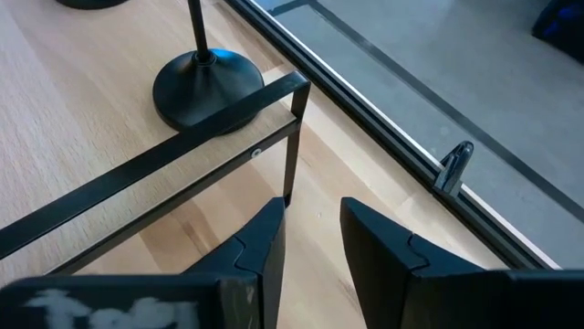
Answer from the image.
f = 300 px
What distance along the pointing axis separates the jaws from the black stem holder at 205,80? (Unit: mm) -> Something like 81 mm.
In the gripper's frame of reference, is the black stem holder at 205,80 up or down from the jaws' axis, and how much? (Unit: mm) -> The gripper should go 40 mm up.
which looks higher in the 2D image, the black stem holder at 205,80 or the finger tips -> The black stem holder at 205,80 is higher in the 2D image.
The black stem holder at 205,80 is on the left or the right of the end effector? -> Left!
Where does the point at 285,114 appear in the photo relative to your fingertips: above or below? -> The point at 285,114 appears above the fingertips in the photo.
